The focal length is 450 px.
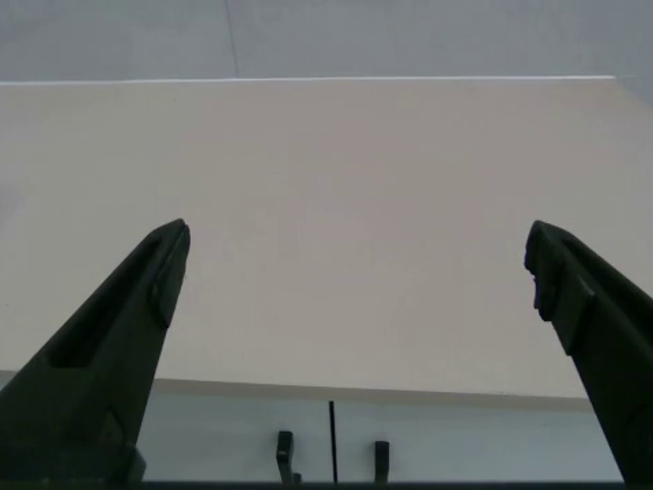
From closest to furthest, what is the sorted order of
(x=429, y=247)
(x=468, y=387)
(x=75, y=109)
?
(x=468, y=387) → (x=429, y=247) → (x=75, y=109)

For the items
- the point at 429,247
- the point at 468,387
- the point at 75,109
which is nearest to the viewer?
the point at 468,387

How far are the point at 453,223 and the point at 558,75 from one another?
0.475m

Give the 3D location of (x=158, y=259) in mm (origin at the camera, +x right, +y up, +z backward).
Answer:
(-38, -3, -100)

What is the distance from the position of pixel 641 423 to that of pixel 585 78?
759mm

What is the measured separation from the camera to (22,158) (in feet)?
1.859

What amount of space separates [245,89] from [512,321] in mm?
514

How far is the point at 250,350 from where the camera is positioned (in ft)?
1.165

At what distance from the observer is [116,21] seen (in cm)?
72.9

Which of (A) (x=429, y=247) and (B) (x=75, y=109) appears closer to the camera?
(A) (x=429, y=247)

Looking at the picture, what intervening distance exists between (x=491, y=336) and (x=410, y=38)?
550 millimetres

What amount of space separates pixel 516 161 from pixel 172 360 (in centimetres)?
43.6

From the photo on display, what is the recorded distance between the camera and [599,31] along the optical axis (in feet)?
2.283

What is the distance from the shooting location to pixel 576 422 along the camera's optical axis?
32.1 cm

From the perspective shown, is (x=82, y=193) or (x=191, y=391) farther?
(x=82, y=193)

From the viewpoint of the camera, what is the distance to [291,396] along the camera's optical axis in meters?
0.338

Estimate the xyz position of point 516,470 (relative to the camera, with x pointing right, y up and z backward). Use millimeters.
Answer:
(165, -196, -381)

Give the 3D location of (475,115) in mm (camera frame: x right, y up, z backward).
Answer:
(204, 178, -605)

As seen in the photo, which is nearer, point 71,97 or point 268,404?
point 268,404

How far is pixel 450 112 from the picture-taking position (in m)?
0.611

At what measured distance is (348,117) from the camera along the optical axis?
0.605 m

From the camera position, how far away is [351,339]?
14.10 inches

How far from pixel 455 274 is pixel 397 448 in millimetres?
160
